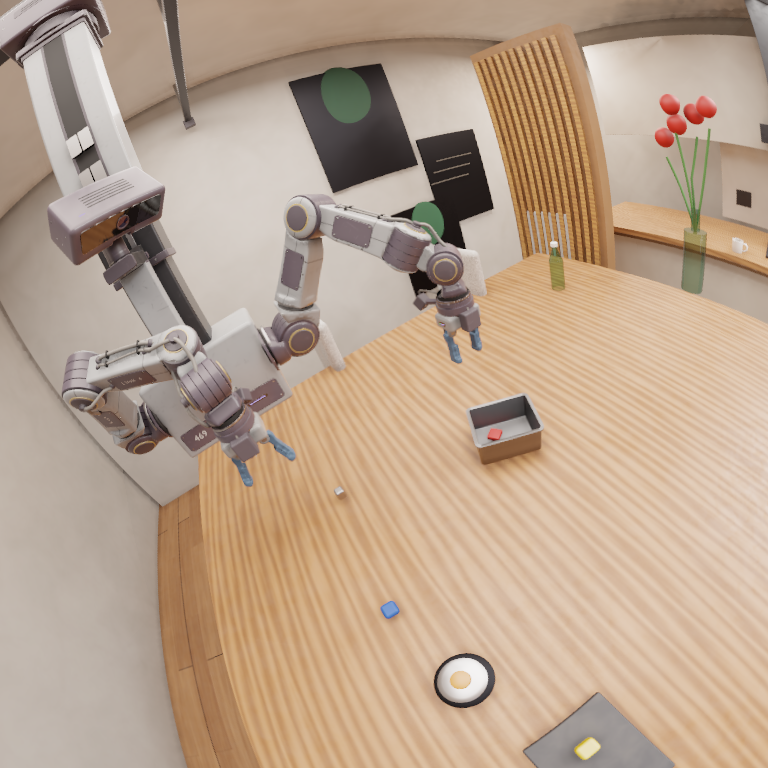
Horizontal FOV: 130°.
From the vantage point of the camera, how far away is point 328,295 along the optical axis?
2450mm

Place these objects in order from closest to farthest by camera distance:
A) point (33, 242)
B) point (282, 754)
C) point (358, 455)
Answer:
point (282, 754) < point (358, 455) < point (33, 242)

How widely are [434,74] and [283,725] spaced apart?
3656 millimetres

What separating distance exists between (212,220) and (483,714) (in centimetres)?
255.1

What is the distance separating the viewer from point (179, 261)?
1.846 meters

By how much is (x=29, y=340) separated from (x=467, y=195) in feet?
12.075

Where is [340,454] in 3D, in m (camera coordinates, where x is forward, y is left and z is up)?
(1.000, 0.131, -0.212)

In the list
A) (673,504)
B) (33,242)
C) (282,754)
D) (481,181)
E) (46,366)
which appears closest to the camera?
(282,754)

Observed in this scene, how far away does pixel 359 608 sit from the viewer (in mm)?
605

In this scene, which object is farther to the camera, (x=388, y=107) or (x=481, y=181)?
(x=481, y=181)

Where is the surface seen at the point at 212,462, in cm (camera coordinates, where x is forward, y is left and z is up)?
(117.5, 66.5, -30.4)

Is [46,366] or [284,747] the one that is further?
[46,366]

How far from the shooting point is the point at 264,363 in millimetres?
695

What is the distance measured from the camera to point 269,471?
1.037 metres

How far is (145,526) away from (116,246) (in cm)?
264.3

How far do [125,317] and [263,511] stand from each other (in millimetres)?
1847

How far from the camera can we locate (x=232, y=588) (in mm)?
714

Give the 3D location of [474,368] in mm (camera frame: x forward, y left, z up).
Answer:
(1113, -305, 52)

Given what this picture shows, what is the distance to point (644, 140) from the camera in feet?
6.312

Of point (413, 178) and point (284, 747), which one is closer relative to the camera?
point (284, 747)

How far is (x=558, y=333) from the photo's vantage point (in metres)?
1.106

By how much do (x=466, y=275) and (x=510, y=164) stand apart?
90.9 cm

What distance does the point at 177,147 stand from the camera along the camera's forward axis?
4.934 ft
